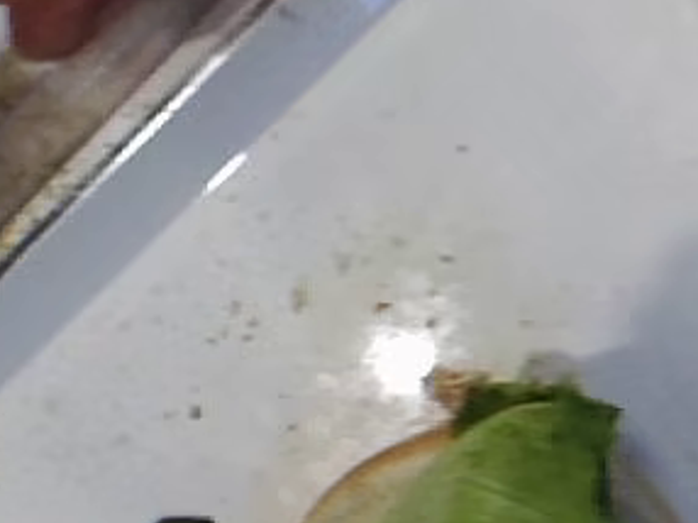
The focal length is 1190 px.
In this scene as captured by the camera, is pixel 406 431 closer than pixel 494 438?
No

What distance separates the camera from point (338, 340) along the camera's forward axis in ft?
0.809

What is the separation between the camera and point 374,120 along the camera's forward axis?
0.789ft

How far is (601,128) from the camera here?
22.6 cm

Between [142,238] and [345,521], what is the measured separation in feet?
0.244

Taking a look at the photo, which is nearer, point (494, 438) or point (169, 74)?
point (494, 438)

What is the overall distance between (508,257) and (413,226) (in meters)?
0.021

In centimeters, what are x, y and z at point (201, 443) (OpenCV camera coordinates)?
(-3.1, 3.9, 25.8)

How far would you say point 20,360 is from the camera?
269mm

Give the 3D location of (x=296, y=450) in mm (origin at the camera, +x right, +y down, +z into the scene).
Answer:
(-11, 40, 251)

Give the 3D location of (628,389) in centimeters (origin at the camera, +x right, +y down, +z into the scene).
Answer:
(5.4, 2.5, 22.7)

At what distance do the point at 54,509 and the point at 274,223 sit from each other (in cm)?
8.2

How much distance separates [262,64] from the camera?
24.0 centimetres

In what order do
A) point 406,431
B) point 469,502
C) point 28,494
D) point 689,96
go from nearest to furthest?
point 469,502, point 689,96, point 406,431, point 28,494

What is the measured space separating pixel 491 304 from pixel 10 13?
10.2 centimetres

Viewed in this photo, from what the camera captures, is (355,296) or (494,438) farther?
(355,296)

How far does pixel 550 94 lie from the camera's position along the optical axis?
0.750 feet

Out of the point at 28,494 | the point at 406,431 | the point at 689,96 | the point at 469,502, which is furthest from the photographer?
the point at 28,494

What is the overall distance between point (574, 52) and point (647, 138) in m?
0.022

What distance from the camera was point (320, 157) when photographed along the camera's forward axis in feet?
0.804

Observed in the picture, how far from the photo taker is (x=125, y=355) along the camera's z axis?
10.34 inches

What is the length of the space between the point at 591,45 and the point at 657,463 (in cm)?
8.2

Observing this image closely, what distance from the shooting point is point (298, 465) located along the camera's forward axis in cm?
25.1
